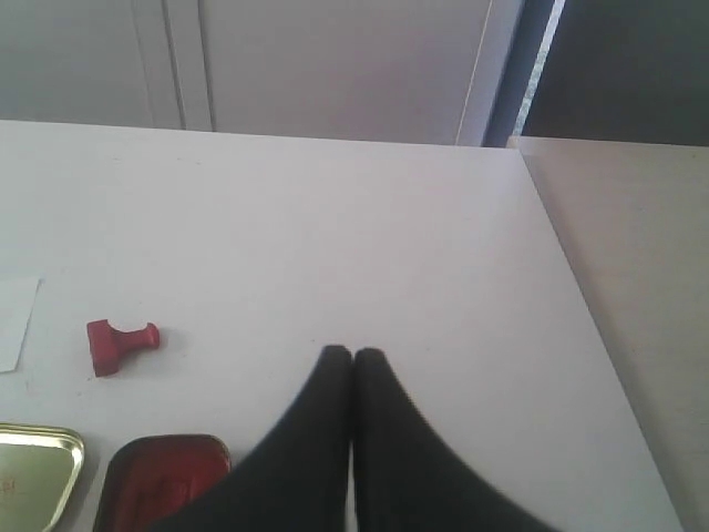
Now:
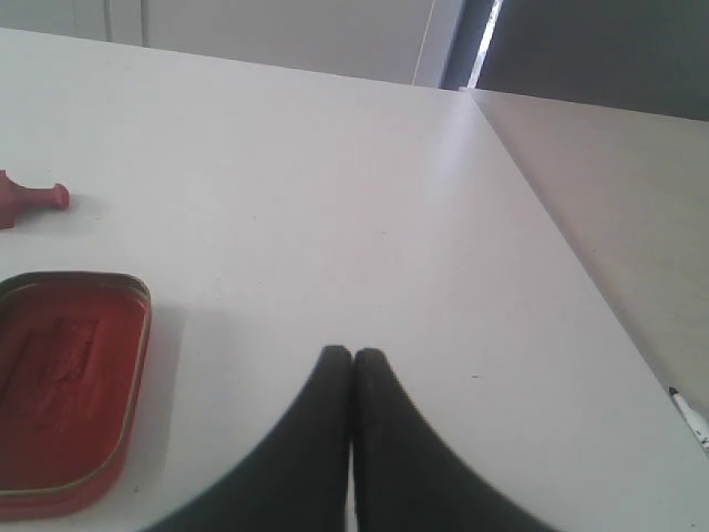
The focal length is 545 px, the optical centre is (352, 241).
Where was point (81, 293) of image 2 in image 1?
[176, 451]
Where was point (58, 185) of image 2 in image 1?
[149, 325]
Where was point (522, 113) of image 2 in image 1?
[573, 167]
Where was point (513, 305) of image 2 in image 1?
[550, 432]
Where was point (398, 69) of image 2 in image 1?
[450, 95]
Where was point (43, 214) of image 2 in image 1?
[139, 354]
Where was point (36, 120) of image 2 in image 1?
[124, 239]
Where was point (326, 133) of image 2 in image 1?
[376, 223]
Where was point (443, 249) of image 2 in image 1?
[486, 366]
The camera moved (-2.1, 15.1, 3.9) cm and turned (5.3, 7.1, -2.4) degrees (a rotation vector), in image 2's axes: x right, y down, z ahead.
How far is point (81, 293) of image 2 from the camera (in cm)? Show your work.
Same point in image 1: (176, 451)
Lens distortion: small
Without the rotation = (176, 451) rotated by (-5.3, -7.1, 2.4) degrees = (78, 514)
Shift in y = 514 - 293 = 221 px
Pixels from centre = 514 - 241 = 273 px
Depth = (focal length × move down - pixels from centre × move ahead) / shift = (545 × 15.1 - 273 × 3.9) / 221 = (8229.5 - 1064.7) / 221 = 7164.8 / 221 = 32.4 cm
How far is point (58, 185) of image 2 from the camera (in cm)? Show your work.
Same point in image 1: (149, 325)
Lens distortion: small
Without the rotation = (149, 325) rotated by (-5.3, -7.1, 2.4) degrees = (58, 373)
Shift in y = 373 - 185 = 188 px
Pixels from centre = 373 - 241 = 132 px
Depth = (focal length × move down - pixels from centre × move ahead) / shift = (545 × 15.1 - 132 × 3.9) / 188 = (8229.5 - 514.8) / 188 = 7714.7 / 188 = 41.0 cm
